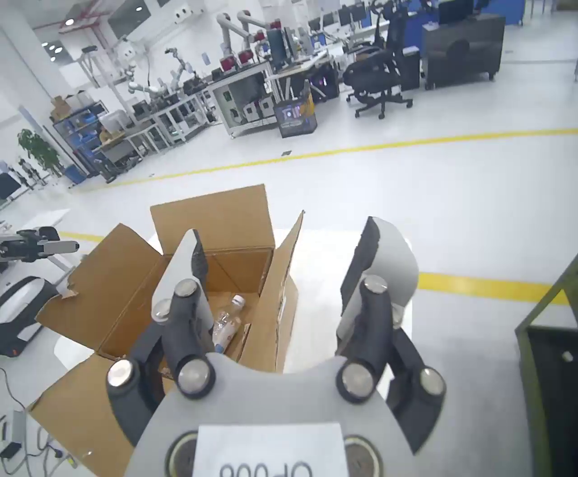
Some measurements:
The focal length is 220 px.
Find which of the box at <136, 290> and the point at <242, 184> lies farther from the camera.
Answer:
the point at <242, 184>
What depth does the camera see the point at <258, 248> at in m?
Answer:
0.42 metres
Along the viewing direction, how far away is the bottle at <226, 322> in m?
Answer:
0.46 metres
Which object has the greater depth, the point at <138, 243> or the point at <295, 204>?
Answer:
the point at <295, 204>
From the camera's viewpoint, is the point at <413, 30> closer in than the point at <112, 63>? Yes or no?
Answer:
yes
